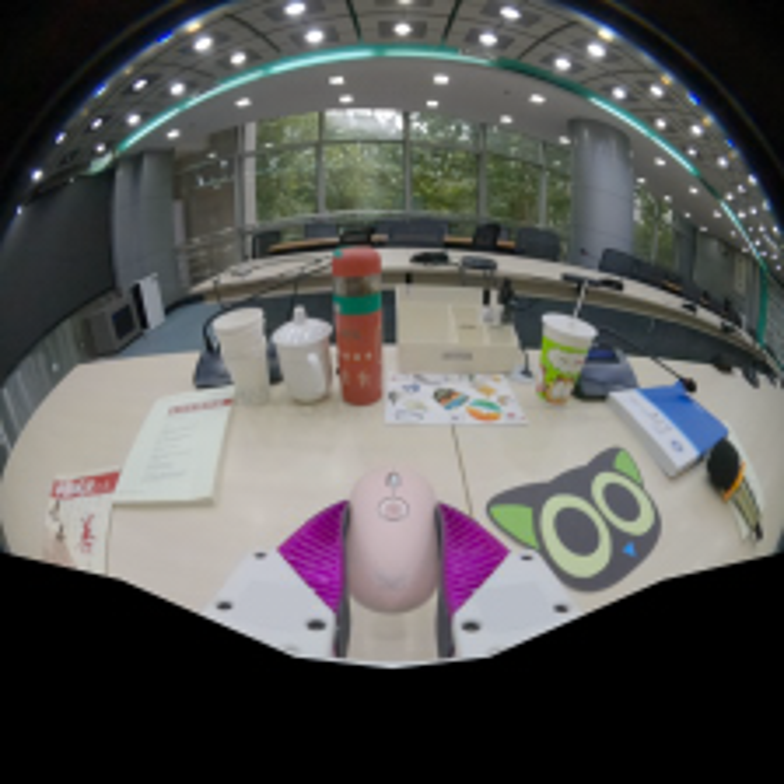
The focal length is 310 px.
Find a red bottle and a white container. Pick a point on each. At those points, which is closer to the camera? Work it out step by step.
Red bottle: at (355, 271), depth: about 35.9 cm
White container: at (302, 344), depth: about 39.5 cm
Compare the depths: 35.9 < 39.5
Closer to the camera: red bottle
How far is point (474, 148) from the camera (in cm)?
377.5
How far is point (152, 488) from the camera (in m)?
0.281
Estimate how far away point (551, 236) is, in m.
2.499
